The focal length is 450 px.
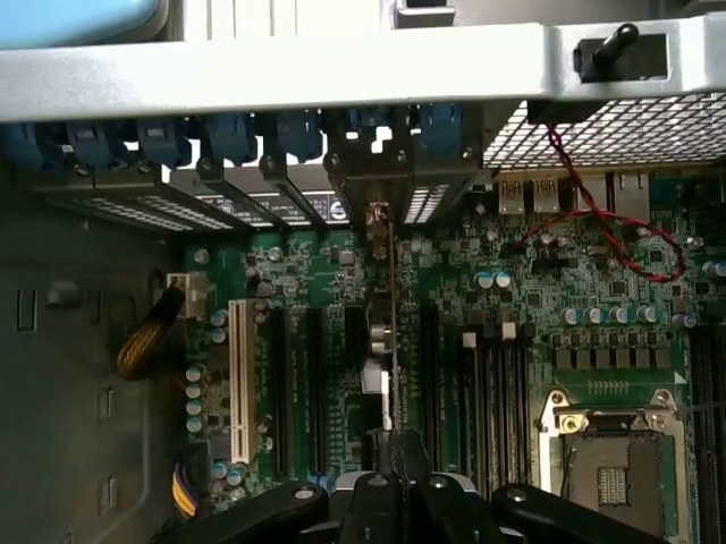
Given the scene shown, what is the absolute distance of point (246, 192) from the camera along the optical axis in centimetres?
16.5

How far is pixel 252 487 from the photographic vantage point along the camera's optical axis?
0.245 m

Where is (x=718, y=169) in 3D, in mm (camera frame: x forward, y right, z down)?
(216, 174, -53)

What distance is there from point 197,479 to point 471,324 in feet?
0.550

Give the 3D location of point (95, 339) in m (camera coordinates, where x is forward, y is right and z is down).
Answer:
(0.186, -0.112, 0.026)

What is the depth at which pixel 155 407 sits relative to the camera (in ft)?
0.749

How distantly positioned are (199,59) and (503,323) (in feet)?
0.593

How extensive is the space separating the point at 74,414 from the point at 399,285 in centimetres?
16.0

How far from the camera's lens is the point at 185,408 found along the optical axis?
0.831ft

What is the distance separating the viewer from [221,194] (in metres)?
0.161

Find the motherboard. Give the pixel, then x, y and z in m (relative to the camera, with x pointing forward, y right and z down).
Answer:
[533, 285], at (0.244, 0.094, 0.004)

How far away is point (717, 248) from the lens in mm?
239

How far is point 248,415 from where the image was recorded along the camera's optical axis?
23.6 cm

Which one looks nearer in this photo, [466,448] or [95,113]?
[95,113]

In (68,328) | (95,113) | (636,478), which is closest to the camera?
(95,113)

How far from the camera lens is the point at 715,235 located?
0.786ft

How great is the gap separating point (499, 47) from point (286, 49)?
0.047 meters

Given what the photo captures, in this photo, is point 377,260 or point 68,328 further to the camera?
point 377,260
